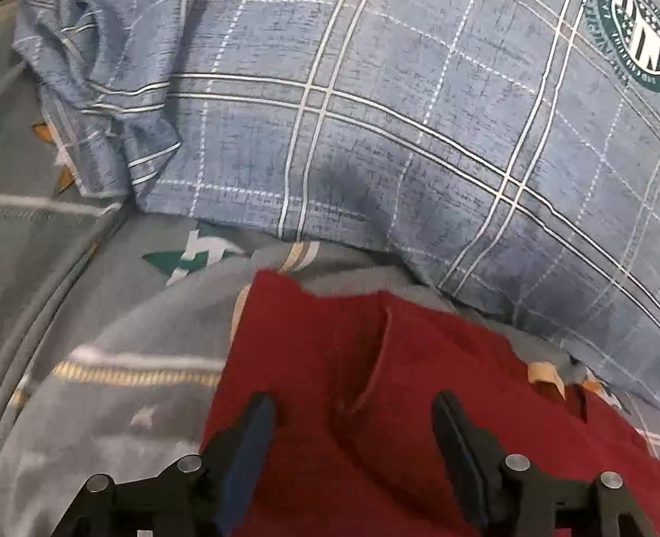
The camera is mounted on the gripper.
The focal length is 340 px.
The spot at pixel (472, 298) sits 28.5 cm from the camera.
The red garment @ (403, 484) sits 12.3 cm from the camera.
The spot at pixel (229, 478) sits 6.8 cm from the camera.
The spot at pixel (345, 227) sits 26.5 cm from the camera.
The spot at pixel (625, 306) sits 25.5 cm from the camera.
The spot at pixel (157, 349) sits 16.3 cm from the camera.
